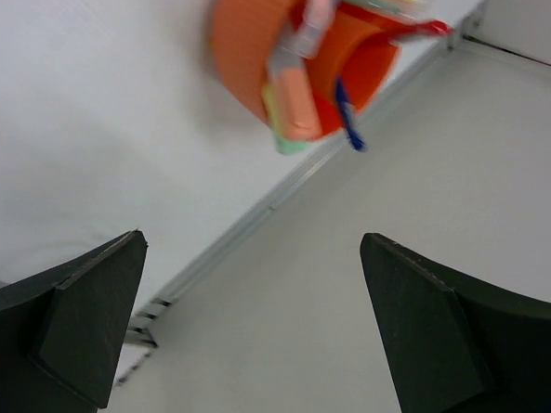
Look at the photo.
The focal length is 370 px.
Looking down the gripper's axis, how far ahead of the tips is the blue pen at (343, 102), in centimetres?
14.6 cm.
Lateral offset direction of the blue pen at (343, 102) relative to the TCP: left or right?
That's right.
